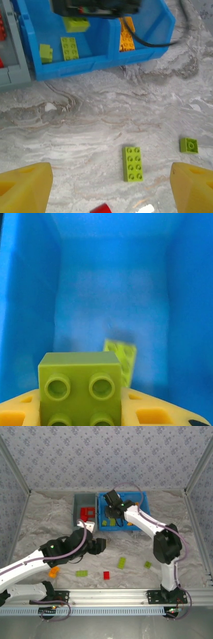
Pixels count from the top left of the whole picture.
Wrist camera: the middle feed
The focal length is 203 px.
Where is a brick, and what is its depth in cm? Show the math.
Location: (80, 379)
Opposite edges: (40, 398), (121, 398)
Span in pixels = 121 - 40 = 81 px
Physical span ≈ 3.0 cm
Distance from the camera = focal length * physical span / span in pixels = 203 * 3.0 / 81 = 7.5 cm
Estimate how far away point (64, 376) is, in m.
0.072
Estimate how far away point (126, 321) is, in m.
0.226
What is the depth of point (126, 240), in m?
0.239
